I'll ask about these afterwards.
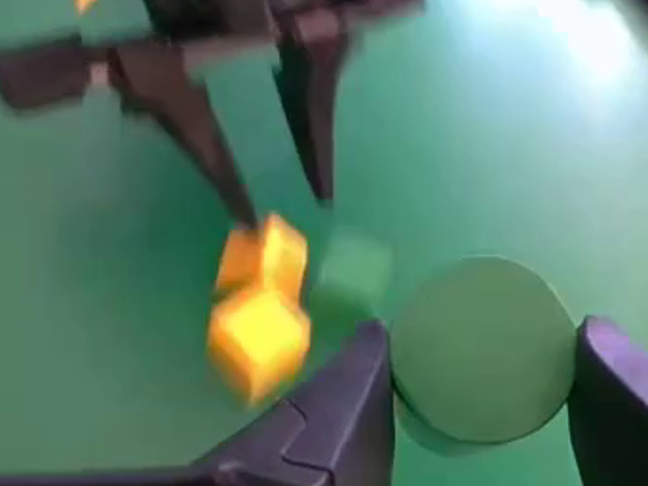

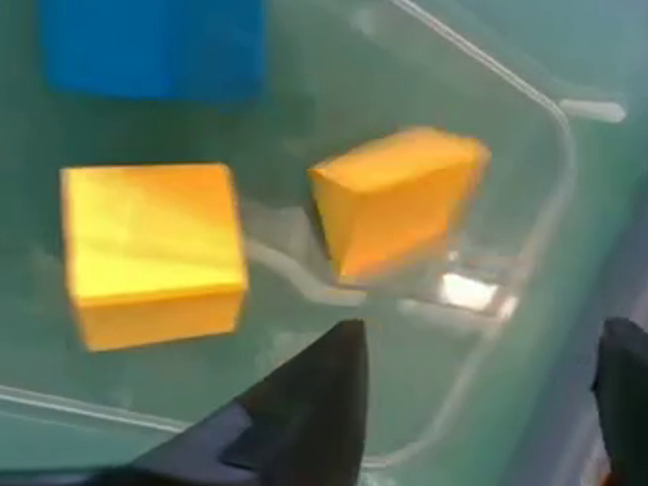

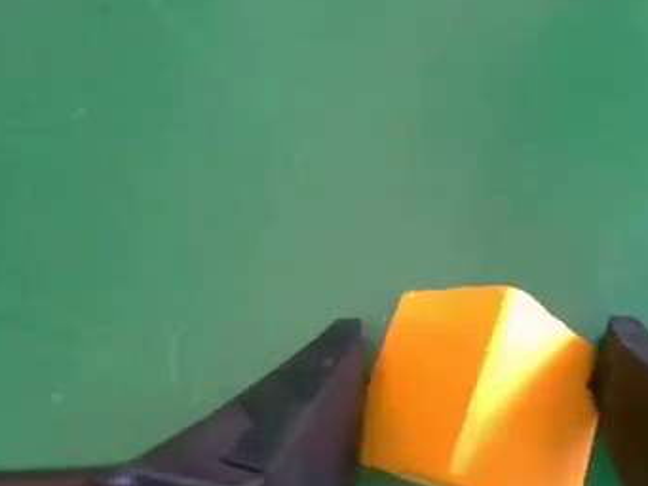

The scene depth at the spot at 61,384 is eleven centimetres.
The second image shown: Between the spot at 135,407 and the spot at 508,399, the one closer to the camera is the spot at 135,407.
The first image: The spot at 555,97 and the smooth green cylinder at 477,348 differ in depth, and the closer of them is the smooth green cylinder at 477,348.
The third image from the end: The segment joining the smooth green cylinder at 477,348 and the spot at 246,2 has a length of sixteen centimetres.
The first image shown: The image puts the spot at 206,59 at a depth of twenty-five centimetres.
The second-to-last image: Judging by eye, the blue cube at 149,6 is eleven centimetres from the camera.
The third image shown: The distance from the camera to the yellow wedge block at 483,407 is nine centimetres.
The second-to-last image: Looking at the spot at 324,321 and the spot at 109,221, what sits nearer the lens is the spot at 109,221.
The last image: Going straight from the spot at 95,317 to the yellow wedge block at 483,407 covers seven centimetres.
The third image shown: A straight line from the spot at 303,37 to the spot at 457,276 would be six centimetres long.
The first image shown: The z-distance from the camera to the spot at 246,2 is twenty-one centimetres.
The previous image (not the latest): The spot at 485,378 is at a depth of nineteen centimetres.
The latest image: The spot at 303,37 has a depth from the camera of thirteen centimetres.
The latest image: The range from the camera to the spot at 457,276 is ten centimetres.
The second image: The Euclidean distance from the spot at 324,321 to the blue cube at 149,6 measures nine centimetres.
